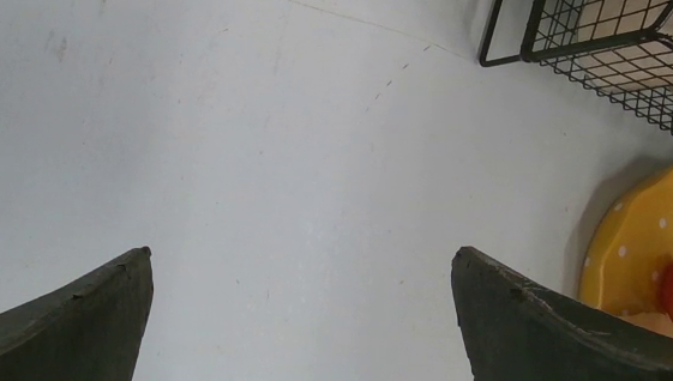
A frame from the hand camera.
Q: In terms of depth, which comes first from the camera: point column 431, row 277 or point column 172, row 273?
A: point column 172, row 273
Q: Depth-wise, which is further back, point column 613, row 179 or point column 395, row 343?
A: point column 613, row 179
Q: At what distance from the camera does point column 287, row 22 appear?
A: 28.4 centimeters
Q: how far away is point column 383, row 230 from the camera in this shot
A: 32.0 centimeters
Q: How far from the camera would you say point column 403, row 59 is?
A: 31.6 centimeters
Q: If you measured straight from point column 383, row 230 to point column 172, row 273 with a ruler, what would you get?
A: 12.8 centimeters
